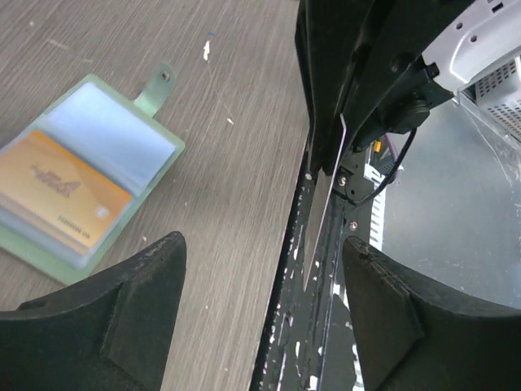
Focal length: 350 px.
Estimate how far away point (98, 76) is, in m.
0.316
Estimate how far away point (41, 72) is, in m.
0.292
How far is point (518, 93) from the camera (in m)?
0.641
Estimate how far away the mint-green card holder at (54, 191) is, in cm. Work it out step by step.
Physical size ≈ 10.6 cm
Opposite edges: (36, 119), (124, 227)
Size in pixels = sqrt((124 - 36)^2 + (227 - 119)^2) = 139 px
Distance = focal length * physical size / size in pixels = 350 * 10.6 / 139 = 26.7 cm
